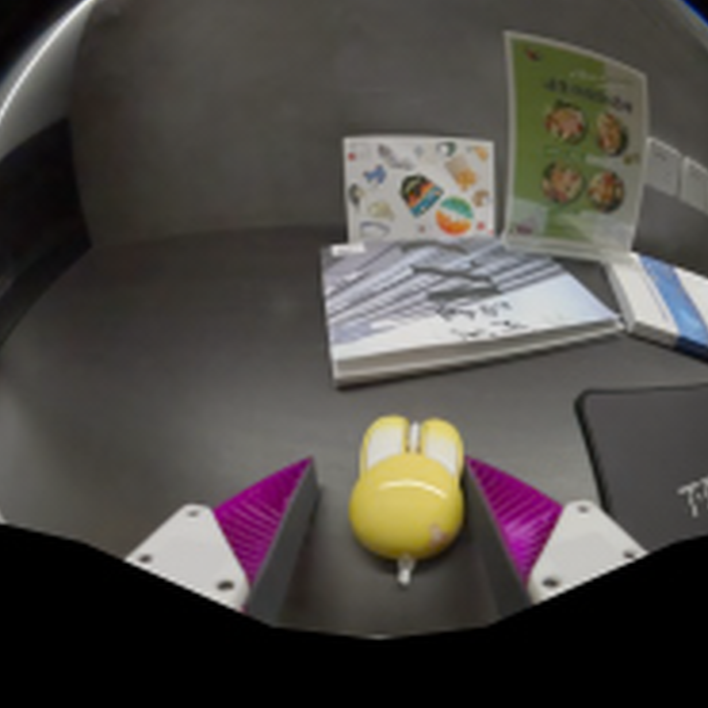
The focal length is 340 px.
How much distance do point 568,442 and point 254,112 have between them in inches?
22.54

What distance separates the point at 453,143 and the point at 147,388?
18.55 inches

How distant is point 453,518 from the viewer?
13.5 cm

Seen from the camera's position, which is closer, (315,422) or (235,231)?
(315,422)

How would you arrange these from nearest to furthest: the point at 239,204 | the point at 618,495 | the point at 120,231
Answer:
1. the point at 618,495
2. the point at 239,204
3. the point at 120,231

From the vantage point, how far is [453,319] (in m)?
0.29

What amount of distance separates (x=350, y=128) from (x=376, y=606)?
0.53 meters

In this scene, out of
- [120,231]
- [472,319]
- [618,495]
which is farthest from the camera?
[120,231]

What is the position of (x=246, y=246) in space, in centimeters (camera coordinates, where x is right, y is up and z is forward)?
(-16.5, 16.0, 47.3)

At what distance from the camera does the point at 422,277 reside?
0.35 meters

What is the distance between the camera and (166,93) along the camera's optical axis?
37.1cm

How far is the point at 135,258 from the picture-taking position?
502mm

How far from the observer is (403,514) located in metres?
0.13

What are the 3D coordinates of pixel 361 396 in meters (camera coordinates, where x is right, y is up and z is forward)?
(0.006, -0.032, 0.253)

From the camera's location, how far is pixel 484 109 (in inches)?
13.63

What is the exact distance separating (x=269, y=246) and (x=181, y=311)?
0.17 m

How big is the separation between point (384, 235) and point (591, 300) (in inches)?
11.14

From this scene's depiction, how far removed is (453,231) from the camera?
0.44 meters

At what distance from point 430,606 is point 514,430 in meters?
0.14

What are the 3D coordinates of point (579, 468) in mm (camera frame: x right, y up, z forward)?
(155, -84, 185)

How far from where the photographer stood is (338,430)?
0.23 m

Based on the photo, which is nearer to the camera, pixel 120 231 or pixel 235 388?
pixel 235 388

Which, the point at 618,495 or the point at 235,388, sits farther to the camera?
the point at 235,388
